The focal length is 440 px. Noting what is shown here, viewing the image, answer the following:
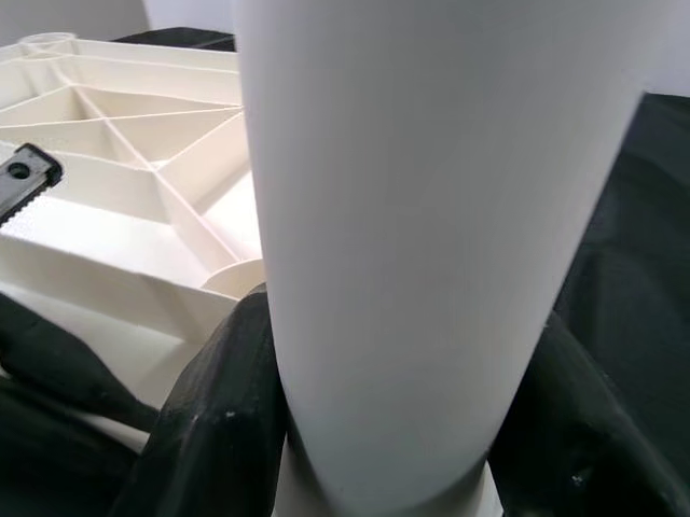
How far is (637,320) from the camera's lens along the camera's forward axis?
181 millimetres

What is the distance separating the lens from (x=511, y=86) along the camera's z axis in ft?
0.15

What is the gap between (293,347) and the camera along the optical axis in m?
0.06

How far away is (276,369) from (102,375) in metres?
0.08

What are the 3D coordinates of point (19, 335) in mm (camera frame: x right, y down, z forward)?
(-86, 22, 116)

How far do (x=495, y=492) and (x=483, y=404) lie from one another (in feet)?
0.08

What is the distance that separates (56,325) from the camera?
0.404 feet

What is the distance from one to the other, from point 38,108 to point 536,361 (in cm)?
35.8

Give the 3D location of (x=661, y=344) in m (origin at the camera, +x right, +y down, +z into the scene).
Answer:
(0.126, 0.036, 0.172)

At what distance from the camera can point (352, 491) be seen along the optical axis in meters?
0.06

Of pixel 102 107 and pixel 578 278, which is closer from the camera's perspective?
pixel 578 278

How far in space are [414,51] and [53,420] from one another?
126mm

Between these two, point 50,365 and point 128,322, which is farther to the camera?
point 128,322

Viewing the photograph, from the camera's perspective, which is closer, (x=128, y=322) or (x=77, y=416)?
(x=77, y=416)

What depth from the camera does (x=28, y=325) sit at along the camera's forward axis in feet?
0.39

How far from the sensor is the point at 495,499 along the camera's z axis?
7.0 centimetres

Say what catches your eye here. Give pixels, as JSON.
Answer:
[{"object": "leg", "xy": [431, 214]}]

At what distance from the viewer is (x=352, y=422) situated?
5.6cm
